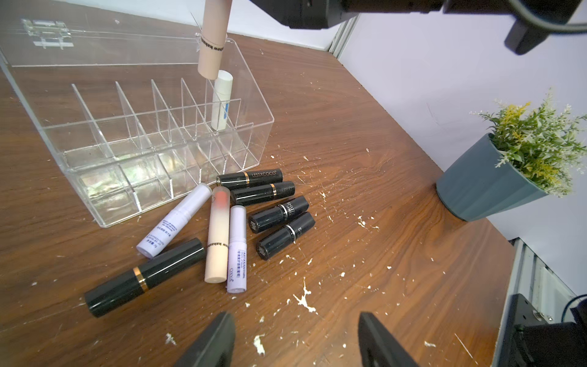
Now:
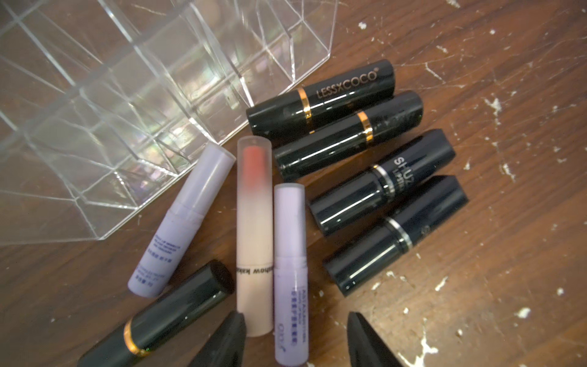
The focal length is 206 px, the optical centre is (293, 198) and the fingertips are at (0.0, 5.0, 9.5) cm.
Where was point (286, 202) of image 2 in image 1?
[238, 213]
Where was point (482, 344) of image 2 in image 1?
[329, 288]
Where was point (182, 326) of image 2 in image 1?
[177, 271]
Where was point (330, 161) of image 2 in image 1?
[257, 201]
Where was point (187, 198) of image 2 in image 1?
[185, 205]
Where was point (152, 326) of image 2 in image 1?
[157, 268]
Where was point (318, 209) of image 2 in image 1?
[255, 217]
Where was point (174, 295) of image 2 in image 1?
[176, 250]
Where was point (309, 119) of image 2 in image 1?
[247, 184]
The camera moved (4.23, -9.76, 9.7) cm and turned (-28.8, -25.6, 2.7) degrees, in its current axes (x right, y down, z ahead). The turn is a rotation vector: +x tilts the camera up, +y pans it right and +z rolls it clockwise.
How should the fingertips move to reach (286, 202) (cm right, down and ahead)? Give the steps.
In image 1: (238, 213)
Lens distortion: small
Corrected for the turn = (238, 213) rotated by (28.8, 25.6, -2.7) degrees = (331, 103)
Parallax in y = 103 - 202 = -99 px
Pixels from centre = 103 - 198 = -95 px
Depth = (focal length * move down - pixels from centre * move ahead) / parallax = (206 * (-9.76) - (-95) * 9.7) / (-99) = (-2010.56 - (-921.5)) / (-99) = -1089.06 / (-99) = 11.0 cm
Right of the camera = (x - centre x) * depth / focal length = (286 - 293) * 11.0 / 206 = -0.4 cm
Down from the camera = (y - centre y) * depth / focal length = (202 - 198) * 11.0 / 206 = 0.2 cm
From the fingertips = (right, down, depth) - fingertips = (-0.4, 0.2, 11.0) - (0.0, 5.0, 9.5) = (-0.4, -4.8, 1.5) cm
Between the fingers? no
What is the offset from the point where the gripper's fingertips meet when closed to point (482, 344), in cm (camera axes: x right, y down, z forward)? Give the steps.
In image 1: (329, 288)
Lens distortion: small
Corrected for the turn = (329, 288) rotated by (28.8, 25.6, -2.7) degrees = (435, 180)
Parallax in y = 180 - 344 = -164 px
Pixels from centre = 180 - 198 = -18 px
Depth = (focal length * move down - pixels from centre * move ahead) / parallax = (206 * (-9.76) - (-18) * 9.7) / (-164) = (-2010.56 - (-174.6)) / (-164) = -1835.96 / (-164) = 11.2 cm
Right of the camera: about 10.4 cm
Down from the camera: about 7.4 cm
From the fingertips = (right, down, depth) - fingertips = (10.4, 7.4, 11.2) - (0.0, 5.0, 9.5) = (10.4, 2.4, 1.7) cm
Between the fingers? no
